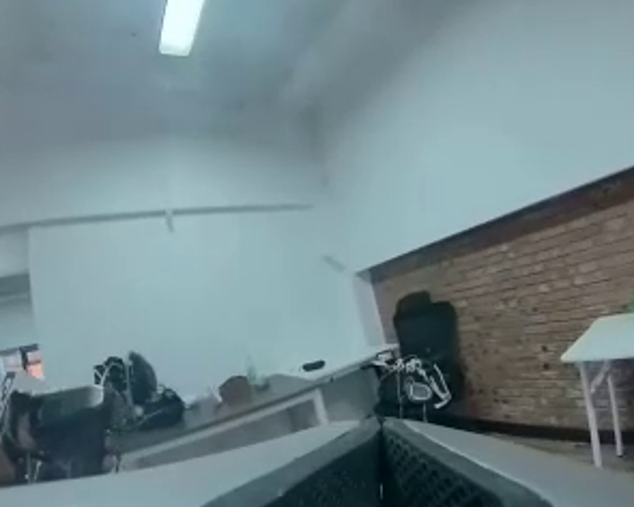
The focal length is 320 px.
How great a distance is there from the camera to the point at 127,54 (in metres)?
2.507

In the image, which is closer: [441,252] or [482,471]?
[482,471]

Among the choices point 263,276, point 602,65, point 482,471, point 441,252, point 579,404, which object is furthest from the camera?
point 263,276

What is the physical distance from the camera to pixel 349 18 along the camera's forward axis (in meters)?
2.226

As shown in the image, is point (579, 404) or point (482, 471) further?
point (579, 404)

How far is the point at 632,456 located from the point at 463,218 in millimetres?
1750

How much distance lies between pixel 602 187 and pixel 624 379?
3.471 feet

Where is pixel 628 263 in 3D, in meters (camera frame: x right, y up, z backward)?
(1.561, -0.031, -1.178)

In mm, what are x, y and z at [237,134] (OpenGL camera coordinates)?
(-774, 1127, -3039)

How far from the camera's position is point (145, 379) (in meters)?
1.854

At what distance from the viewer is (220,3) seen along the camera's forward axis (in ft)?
6.720

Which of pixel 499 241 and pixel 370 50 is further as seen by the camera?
pixel 370 50

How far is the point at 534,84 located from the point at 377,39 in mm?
1519

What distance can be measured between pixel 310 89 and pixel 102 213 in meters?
2.149

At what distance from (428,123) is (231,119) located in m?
1.899

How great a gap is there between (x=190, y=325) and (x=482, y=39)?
2840mm

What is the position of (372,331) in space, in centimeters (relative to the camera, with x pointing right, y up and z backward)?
(51.8, -74.9, -298.9)

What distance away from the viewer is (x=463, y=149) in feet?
6.175

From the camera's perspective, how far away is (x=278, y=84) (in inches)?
117.23

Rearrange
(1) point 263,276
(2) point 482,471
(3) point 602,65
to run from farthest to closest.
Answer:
(1) point 263,276 > (3) point 602,65 > (2) point 482,471

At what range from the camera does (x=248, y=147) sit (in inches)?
120.36

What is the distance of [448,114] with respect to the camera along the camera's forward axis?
195.5 centimetres

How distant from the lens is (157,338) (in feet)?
7.696
